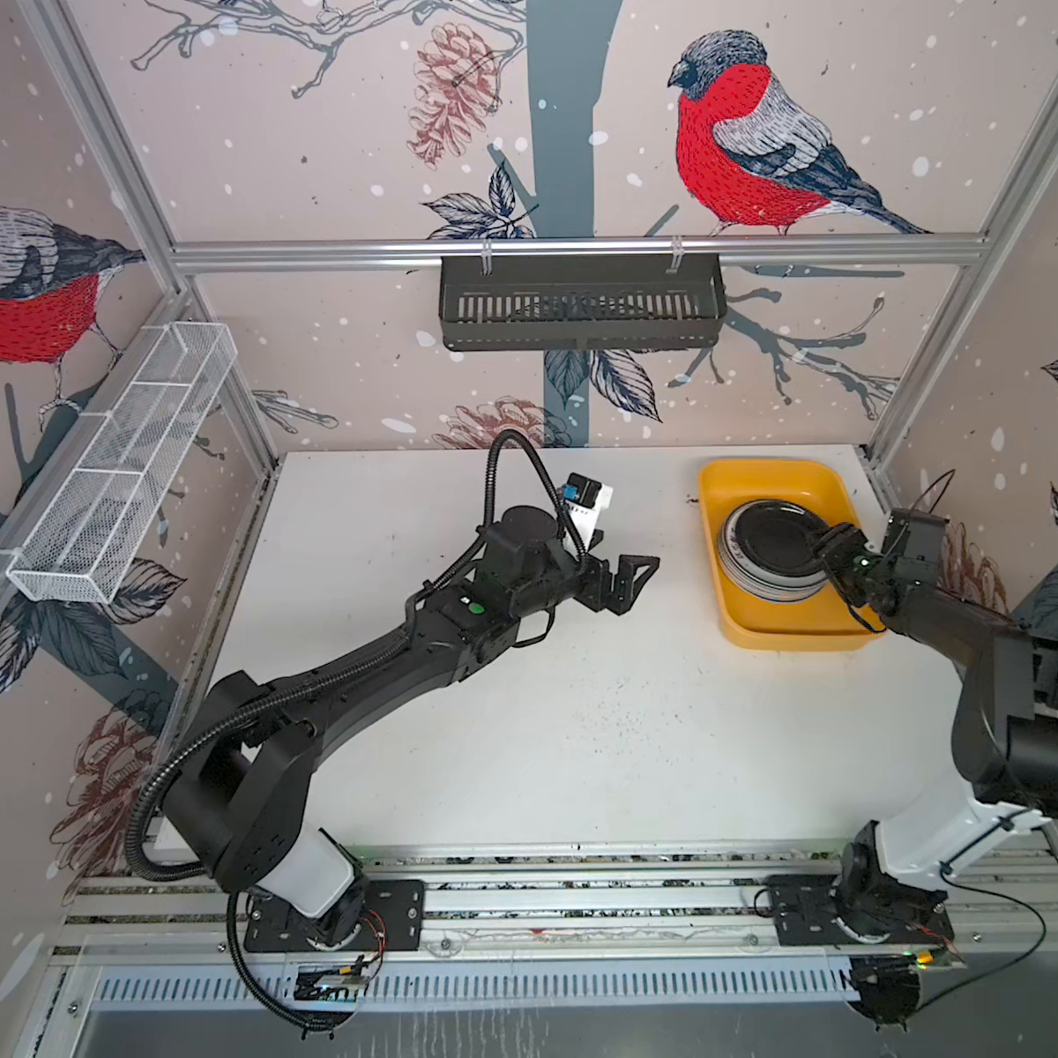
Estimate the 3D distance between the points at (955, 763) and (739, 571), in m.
0.481
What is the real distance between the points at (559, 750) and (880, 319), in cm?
85.1
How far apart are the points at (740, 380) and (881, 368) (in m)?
0.242
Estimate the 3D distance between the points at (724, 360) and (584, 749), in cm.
69.5
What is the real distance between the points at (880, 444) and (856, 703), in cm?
53.1
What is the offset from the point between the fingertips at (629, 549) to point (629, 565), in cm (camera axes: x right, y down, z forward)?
-1.3, 1.1, -10.1
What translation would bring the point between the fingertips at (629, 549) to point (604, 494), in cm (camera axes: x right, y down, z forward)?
-3.9, -6.7, -8.5
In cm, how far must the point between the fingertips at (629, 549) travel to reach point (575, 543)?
14.1
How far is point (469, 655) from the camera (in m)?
0.583
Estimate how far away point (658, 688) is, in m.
0.928
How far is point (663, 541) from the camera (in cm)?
109.7
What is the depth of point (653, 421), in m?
1.227
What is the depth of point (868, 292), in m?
1.025
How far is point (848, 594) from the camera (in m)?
0.890
